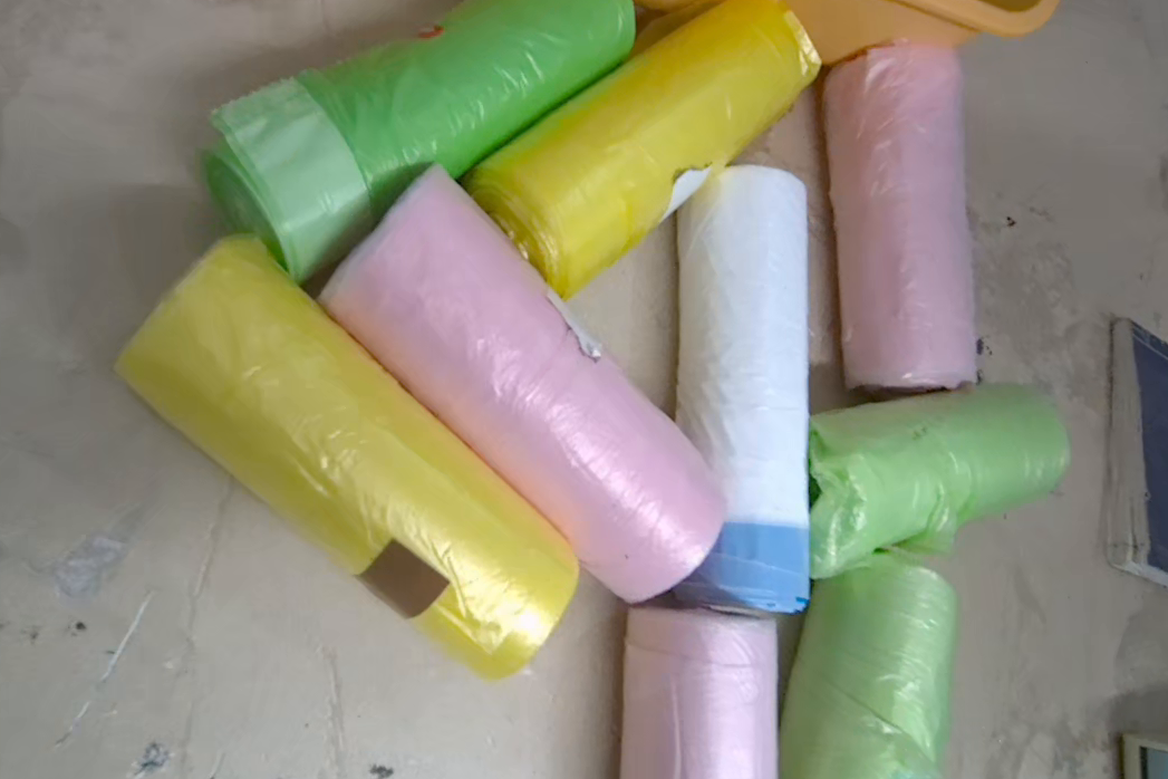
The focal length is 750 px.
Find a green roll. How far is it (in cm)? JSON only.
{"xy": [927, 462], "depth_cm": 26.7}
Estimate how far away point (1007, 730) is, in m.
0.338
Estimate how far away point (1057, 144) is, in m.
0.421
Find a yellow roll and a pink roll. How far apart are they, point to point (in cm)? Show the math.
Yellow roll: pixel (235, 359), depth ≈ 17.9 cm
Pink roll: pixel (436, 295), depth ≈ 19.9 cm
Offset across the image ≈ 4.9 cm
Depth offset = 19.9 - 17.9 = 2.0 cm
Distance = √(offset across the image² + depth offset²) = √(4.9² + 2.0²) = 5.3 cm
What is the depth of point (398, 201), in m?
0.212
